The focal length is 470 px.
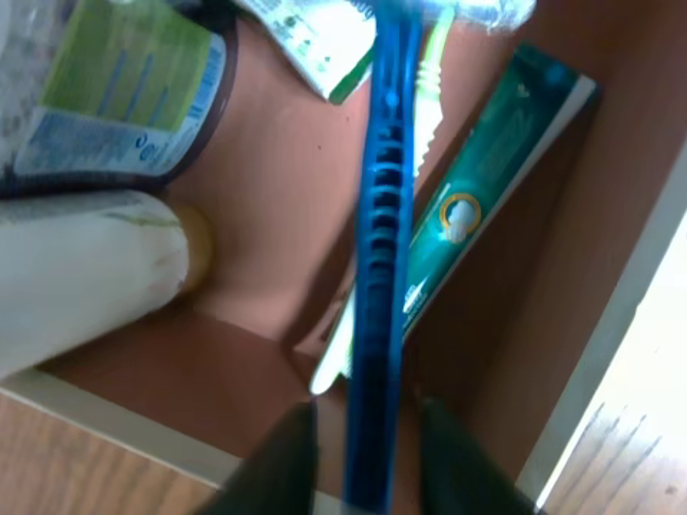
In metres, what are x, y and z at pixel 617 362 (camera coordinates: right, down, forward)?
(0.061, 0.023, 0.100)

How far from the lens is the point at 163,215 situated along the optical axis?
0.172 meters

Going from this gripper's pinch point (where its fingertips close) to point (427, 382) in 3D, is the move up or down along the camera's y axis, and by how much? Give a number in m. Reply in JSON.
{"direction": "down", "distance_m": 0.020}

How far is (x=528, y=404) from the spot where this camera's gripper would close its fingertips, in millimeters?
60

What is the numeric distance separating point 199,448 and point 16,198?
84mm

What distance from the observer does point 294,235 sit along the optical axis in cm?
20.1

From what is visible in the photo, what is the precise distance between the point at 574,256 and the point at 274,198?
0.120 m

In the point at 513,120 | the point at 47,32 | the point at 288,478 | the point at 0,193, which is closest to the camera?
the point at 288,478

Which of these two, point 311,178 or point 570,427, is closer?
point 570,427

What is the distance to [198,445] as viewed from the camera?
5.07 inches

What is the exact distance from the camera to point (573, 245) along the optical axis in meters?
0.145

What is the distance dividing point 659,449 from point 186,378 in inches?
7.59

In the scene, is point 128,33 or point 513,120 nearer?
point 128,33

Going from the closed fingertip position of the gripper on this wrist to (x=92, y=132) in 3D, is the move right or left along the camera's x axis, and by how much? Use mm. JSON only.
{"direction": "left", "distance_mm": 70}

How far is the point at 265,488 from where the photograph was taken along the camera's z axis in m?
0.066

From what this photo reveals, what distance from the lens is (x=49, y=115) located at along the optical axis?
0.111m

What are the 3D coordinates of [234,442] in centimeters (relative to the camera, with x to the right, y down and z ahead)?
(-3.2, 5.3, 13.5)

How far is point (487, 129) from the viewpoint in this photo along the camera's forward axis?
0.170 m

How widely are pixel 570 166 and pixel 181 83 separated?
14.4 centimetres

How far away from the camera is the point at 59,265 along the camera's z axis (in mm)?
118

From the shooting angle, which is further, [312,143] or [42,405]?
[312,143]

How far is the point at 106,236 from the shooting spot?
0.138m

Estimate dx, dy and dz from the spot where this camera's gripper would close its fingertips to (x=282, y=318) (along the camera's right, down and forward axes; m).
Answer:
(-0.029, -0.007, 0.112)

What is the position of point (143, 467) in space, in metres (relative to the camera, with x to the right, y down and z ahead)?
(-0.100, 0.105, 0.233)

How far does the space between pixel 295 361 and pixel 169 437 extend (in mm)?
76

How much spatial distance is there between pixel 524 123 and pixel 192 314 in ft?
0.517

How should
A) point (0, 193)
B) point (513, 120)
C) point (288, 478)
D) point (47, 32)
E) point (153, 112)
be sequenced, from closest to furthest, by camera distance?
point (288, 478) < point (47, 32) < point (0, 193) < point (153, 112) < point (513, 120)
